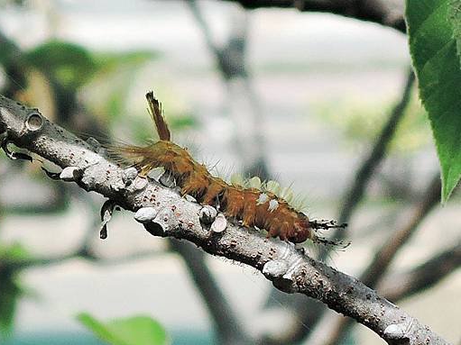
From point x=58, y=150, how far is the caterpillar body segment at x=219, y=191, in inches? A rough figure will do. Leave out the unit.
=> 1
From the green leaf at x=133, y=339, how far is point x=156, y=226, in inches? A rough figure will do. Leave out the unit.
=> 3
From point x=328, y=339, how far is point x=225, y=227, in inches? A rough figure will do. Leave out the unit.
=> 5
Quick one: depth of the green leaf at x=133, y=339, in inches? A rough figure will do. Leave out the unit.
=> 9
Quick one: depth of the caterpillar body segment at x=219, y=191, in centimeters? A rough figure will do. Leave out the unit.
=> 16
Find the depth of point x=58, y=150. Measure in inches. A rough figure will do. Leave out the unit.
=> 6
